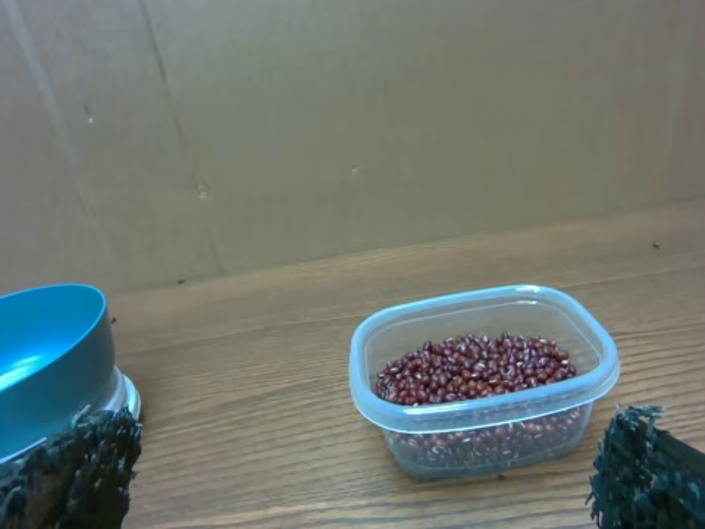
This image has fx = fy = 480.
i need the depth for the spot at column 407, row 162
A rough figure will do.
About 23 in from the camera.
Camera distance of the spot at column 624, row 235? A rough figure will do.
Somewhere near 22 in.
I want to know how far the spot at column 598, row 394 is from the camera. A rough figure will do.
Roughly 10 in.
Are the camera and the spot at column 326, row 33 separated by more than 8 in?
Yes
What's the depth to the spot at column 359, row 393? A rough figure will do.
11 in or so.
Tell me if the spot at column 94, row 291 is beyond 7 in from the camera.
Yes
